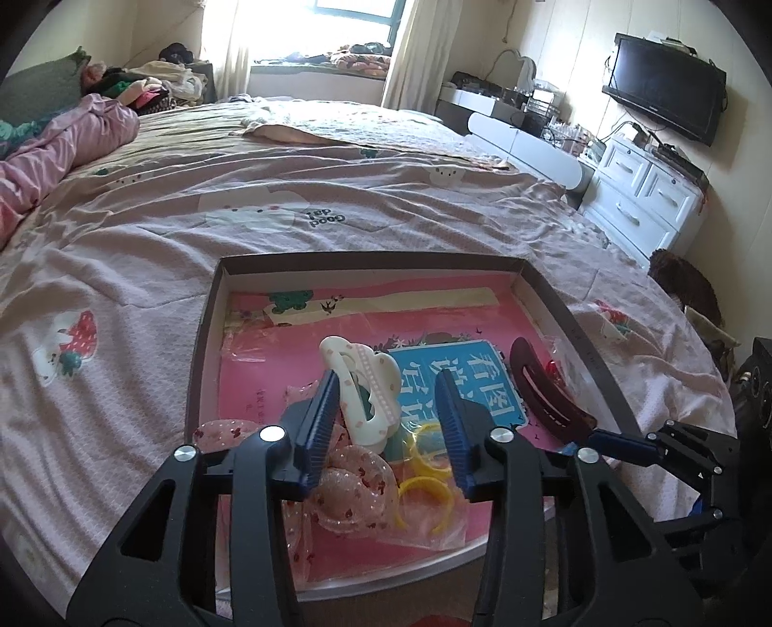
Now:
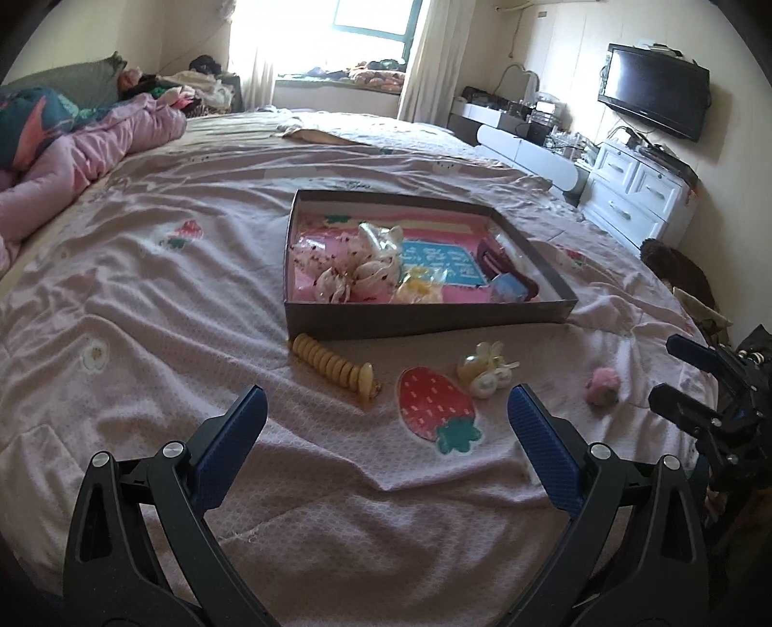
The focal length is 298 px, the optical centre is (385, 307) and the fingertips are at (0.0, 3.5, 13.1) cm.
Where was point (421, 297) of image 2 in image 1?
[436, 513]
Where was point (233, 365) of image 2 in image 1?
out of view
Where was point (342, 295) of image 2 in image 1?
[298, 547]
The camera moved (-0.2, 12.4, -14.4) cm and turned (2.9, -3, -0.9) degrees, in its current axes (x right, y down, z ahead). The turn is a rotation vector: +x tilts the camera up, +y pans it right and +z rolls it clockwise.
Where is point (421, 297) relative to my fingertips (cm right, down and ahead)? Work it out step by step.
Same point in image 1: (436, 513)
Lens distortion: too large to triangulate
Depth ≈ 26.6 cm
Right of the camera = (x − centre x) × depth / focal length = (421 − 385) × 26.6 / 298 = 3.2 cm
Down from the camera = (y − centre y) × depth / focal length = (297 − 307) × 26.6 / 298 = -0.9 cm
From the fingertips = (right, down, depth) − fingertips = (3.2, -0.9, 26.6) − (0.0, 3.5, 13.1) = (3.2, -4.4, 13.5) cm
If I closed now, would that point be between the fingertips? no
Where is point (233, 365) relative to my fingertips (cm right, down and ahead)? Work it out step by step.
Same point in image 1: out of view, so can't triangulate
Depth ≈ 17.9 cm
Right of the camera ≈ -10.2 cm
Down from the camera ≈ 3.9 cm
From the fingertips = (right, down, depth) − fingertips = (-10.2, 3.9, 17.9) − (0.0, 3.5, 13.1) = (-10.2, 0.4, 4.8) cm
If I closed now, would that point be between the fingertips? no
